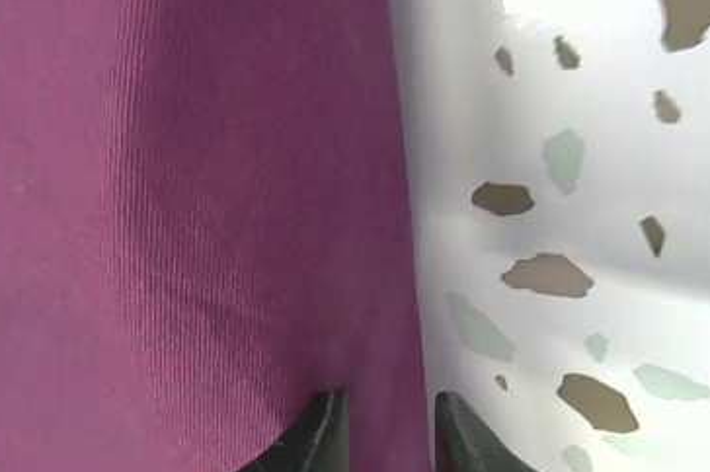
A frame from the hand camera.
(1) What distance along the pointing axis separates the jaws from the cloth at pixel <88, 129>? Report lengths in cm.
Solution: 2.1
(2) Tell me whether the cloth at pixel <88, 129> is left or right of the end effector.
Solution: left
